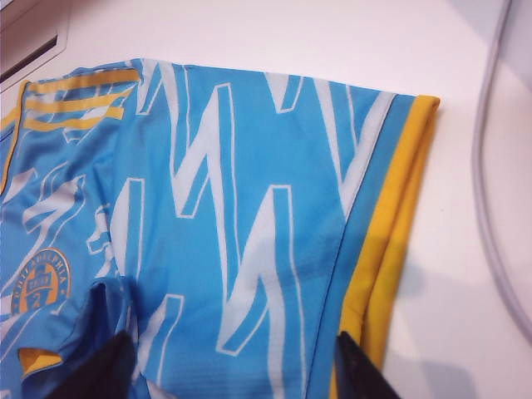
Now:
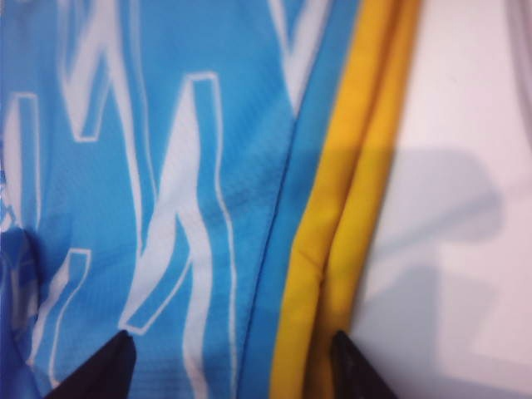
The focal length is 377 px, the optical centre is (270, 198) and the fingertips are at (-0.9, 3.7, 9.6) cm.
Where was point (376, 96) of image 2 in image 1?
[396, 216]
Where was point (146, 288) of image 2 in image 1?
[234, 325]
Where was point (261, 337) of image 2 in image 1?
[323, 360]
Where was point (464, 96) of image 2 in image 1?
[451, 222]
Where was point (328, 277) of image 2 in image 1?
[367, 324]
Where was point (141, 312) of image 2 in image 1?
[232, 341]
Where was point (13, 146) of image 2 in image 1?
[122, 215]
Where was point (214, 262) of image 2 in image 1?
[286, 310]
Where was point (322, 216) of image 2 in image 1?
[362, 284]
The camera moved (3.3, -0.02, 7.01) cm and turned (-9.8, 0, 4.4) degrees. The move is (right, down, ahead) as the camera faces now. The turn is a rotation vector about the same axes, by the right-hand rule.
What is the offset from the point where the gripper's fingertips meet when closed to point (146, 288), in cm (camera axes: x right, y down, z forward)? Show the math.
In image 1: (234, 325)
Lens distortion: small
Without the rotation = (234, 325) rotated by (9.8, 0, -4.4) degrees = (243, 259)
Disparity in x = 243 − 146 = 97 px
Pixels from centre = 243 − 270 = -27 px
Depth = (focal length × move right − pixels from centre × move ahead) / disparity = (377 × 3.3 − (-27) × 7.01) / 97 = (1244.1 − (-189.27)) / 97 = 1433.37 / 97 = 14.8 cm
Right of the camera = (x − centre x) × depth / focal length = (146 − 270) × 14.8 / 377 = -4.9 cm
Down from the camera = (y − centre y) × depth / focal length = (288 − 198) × 14.8 / 377 = 3.5 cm
Offset = (right, down, depth) − fingertips = (-4.9, 3.5, 14.8) − (-0.9, 3.7, 9.6) = (-4.0, -0.2, 5.2) cm
Is that point where the fingertips would close? no
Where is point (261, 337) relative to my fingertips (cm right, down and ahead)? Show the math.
In image 1: (323, 360)
Lens distortion: small
Without the rotation = (323, 360) rotated by (9.8, 0, -4.4) degrees = (329, 284)
Disparity in x = 329 − 261 = 68 px
Pixels from centre = 329 − 270 = 59 px
Depth = (focal length × move right − pixels from centre × move ahead) / disparity = (377 × 3.3 − 59 × 7.01) / 68 = (1244.1 − 413.59) / 68 = 830.51 / 68 = 12.2 cm
Right of the camera = (x − centre x) × depth / focal length = (261 − 270) × 12.2 / 377 = -0.3 cm
Down from the camera = (y − centre y) × depth / focal length = (337 − 198) × 12.2 / 377 = 4.5 cm
Offset = (right, down, depth) − fingertips = (-0.3, 4.5, 12.2) − (-0.9, 3.7, 9.6) = (0.6, 0.8, 2.6) cm
Is that point where the fingertips would close? no
